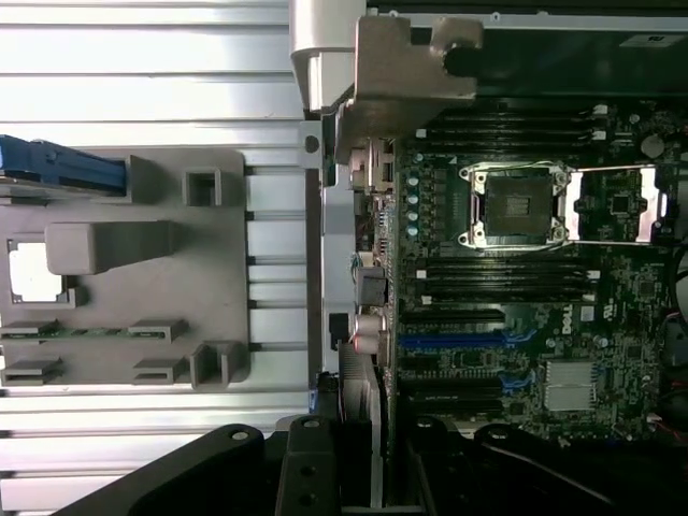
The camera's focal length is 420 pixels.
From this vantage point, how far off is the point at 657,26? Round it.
~21 cm.
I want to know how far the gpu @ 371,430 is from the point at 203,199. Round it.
~28 cm.
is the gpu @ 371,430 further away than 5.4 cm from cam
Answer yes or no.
Yes.
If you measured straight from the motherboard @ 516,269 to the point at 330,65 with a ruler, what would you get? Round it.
~25 cm.
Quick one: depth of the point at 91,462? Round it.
~40 cm.
